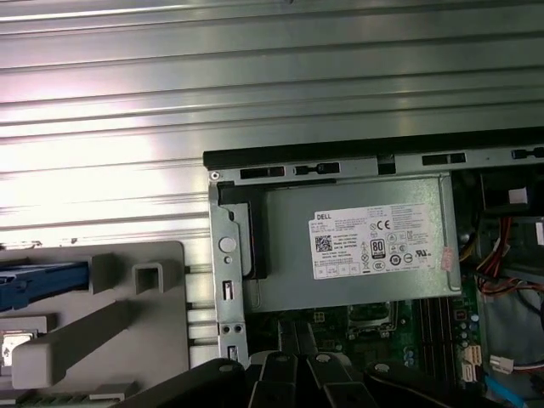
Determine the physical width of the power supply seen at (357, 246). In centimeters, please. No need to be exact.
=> 8 centimeters
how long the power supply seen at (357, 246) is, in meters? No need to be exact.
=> 0.12 meters
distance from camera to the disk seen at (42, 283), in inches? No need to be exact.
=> 10 inches
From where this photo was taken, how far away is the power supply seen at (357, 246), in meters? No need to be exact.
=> 0.21 meters
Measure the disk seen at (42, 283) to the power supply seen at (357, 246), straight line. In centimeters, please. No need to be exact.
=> 24 centimeters
